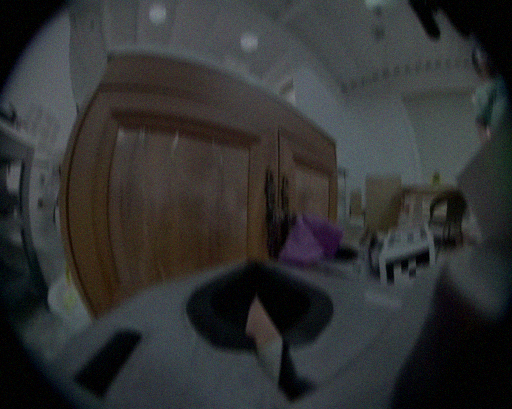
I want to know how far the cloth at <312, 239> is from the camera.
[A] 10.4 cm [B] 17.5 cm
B
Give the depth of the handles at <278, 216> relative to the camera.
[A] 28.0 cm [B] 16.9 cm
B
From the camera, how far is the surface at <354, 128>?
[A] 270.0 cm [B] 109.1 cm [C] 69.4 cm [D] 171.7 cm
D
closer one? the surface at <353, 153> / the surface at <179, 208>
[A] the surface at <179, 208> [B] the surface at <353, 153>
A
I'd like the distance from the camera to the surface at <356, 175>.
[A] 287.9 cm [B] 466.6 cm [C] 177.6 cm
C
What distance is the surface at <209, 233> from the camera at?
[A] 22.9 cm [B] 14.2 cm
B
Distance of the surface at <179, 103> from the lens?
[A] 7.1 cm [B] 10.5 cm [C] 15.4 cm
B
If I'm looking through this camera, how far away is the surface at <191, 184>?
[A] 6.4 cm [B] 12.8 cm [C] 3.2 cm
B
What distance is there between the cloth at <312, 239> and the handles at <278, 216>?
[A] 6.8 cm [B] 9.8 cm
A
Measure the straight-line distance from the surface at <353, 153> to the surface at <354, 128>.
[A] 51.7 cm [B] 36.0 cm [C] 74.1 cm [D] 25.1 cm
A
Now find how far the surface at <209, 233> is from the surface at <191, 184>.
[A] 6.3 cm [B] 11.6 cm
A
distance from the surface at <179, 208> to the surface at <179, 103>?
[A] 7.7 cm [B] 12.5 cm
B
